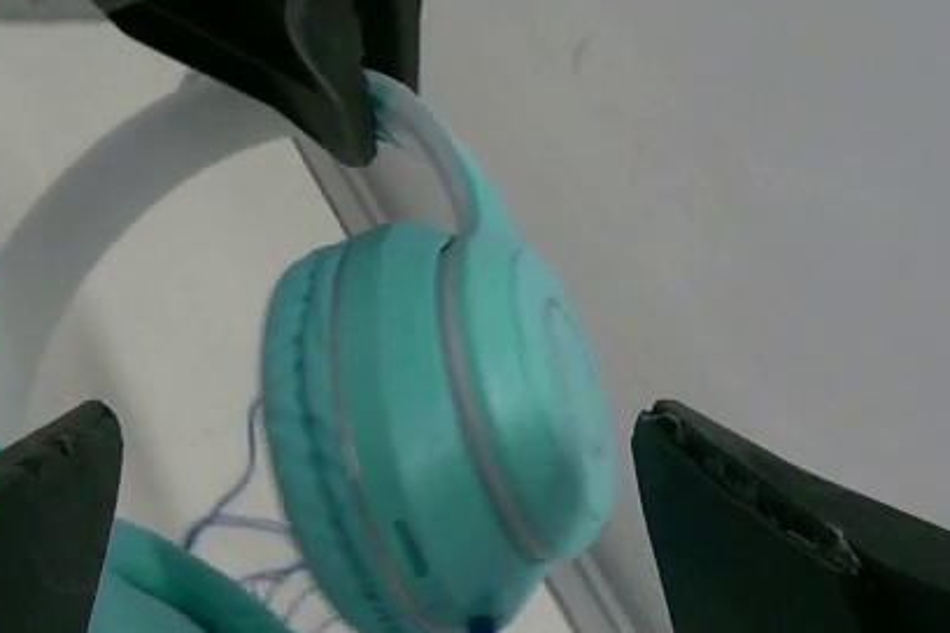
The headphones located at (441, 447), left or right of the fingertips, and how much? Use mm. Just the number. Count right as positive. 11
